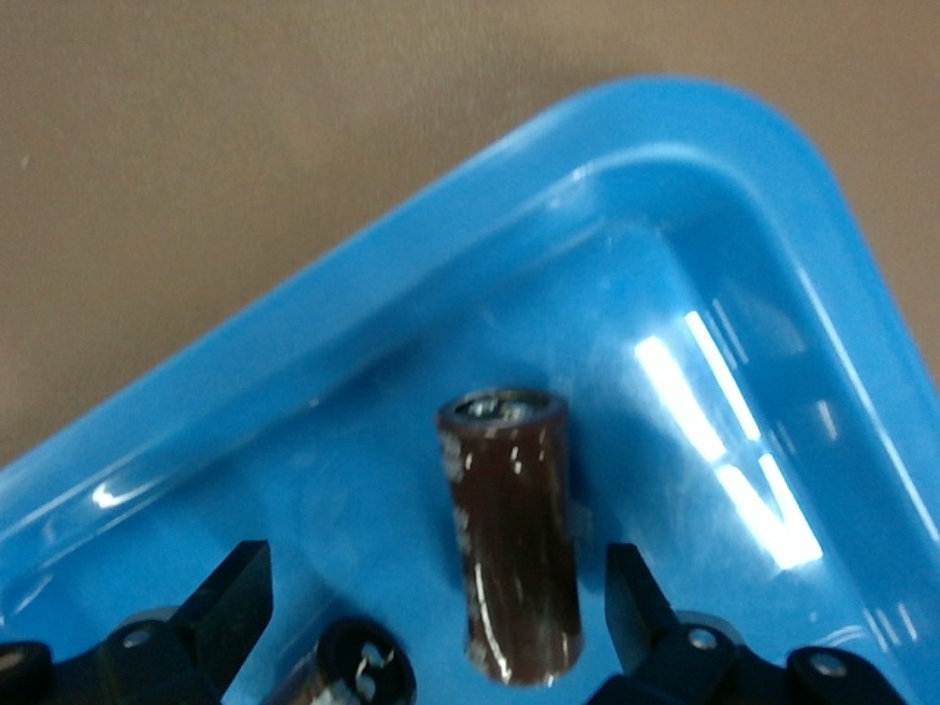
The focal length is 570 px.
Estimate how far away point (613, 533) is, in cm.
14.7
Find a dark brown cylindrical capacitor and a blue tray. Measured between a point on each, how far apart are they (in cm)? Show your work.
Dark brown cylindrical capacitor: at (504, 441), depth: about 11.3 cm
Blue tray: at (651, 256), depth: about 13.1 cm
Difference across the image: about 5.3 cm
Depth difference = 13.1 - 11.3 = 1.8 cm
Distance = sqrt(difference across the image^2 + depth difference^2) = sqrt(5.3^2 + 1.8^2) = 5.6 cm
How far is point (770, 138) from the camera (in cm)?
9.6
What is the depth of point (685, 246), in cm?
12.5
